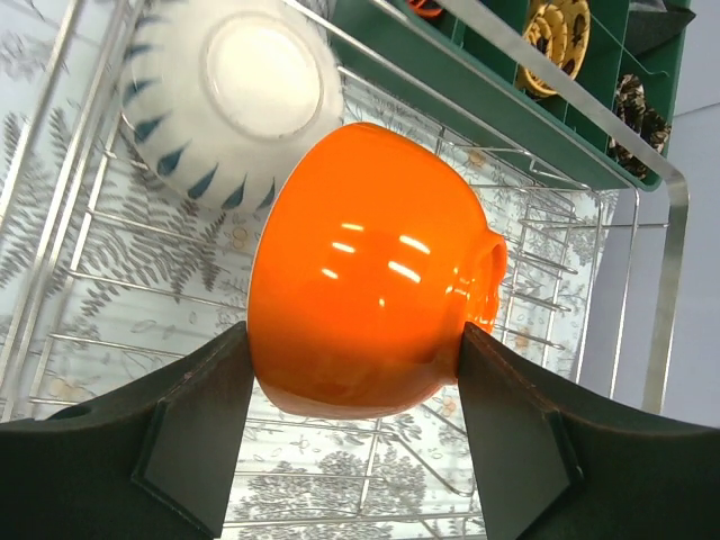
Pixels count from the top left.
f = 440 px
From the viewpoint of this shot, is the spot at (x=63, y=104) under 10 cm away? Nope.
Work out how far the spot at (x=270, y=109) is from the camera's viewpoint. 19.6 cm.
Quick one: depth of the spot at (x=258, y=370)? 13.6 cm.
depth from camera for the spot at (x=582, y=515) 6.7 cm.
camera to the spot at (x=383, y=311) distance pls 12.9 cm.
